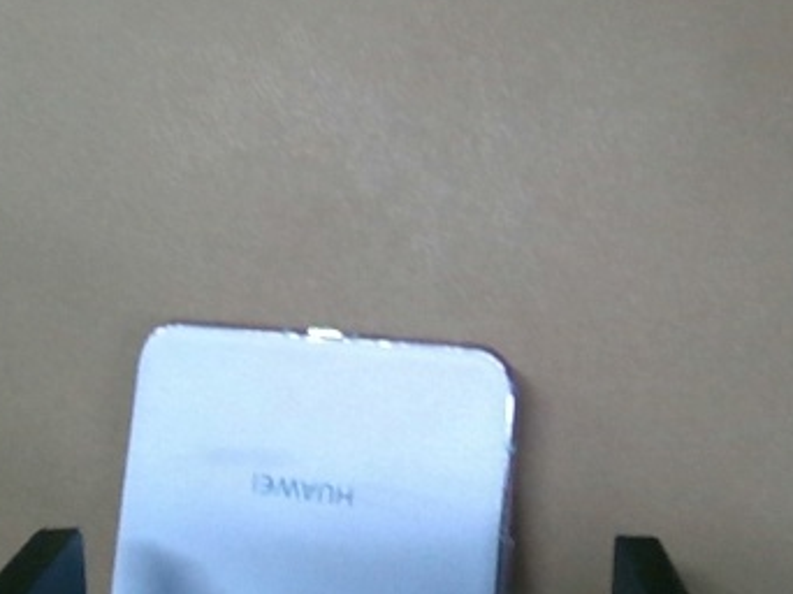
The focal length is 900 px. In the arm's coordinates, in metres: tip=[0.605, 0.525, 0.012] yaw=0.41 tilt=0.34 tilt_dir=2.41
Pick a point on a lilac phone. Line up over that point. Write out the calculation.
Lilac phone: pixel (307, 555)
Going straight down, the gripper lands at: (366, 550)
Gap right in the image ≈ -0.012 m
Gap up in the image ≈ -0.002 m
Image right, in the arm's axes = (cos(yaw), sin(yaw)) = (cos(0.41), sin(0.41)) = (0.917, 0.399)
Image up, in the arm's axes = (-sin(yaw), cos(yaw)) = (-0.399, 0.917)
Move = gap right × image right + gap up × image up = -0.012 × (0.917, 0.399) + (-0.002) × (-0.399, 0.917) = (-0.010, -0.007) m
New position = tip + move = (0.605, 0.525) + (-0.010, -0.007) = (0.595, 0.518) m
Length of the move = √((-0.010)² + (-0.007)²) = 0.012 m
Already lined up (within 0.02 m)? 0.012 < 0.02, so yes
